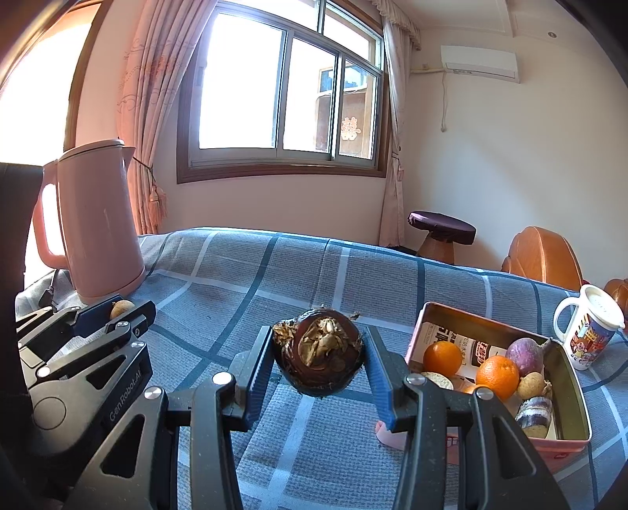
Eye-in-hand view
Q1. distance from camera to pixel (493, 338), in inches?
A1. 8.4 in

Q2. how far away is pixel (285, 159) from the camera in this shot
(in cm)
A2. 135.6 cm

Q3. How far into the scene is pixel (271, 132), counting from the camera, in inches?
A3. 49.3 in

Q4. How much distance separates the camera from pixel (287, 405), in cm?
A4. 17.0 cm

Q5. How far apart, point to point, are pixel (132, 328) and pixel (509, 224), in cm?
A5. 255.3 cm

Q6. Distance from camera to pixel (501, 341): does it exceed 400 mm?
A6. no

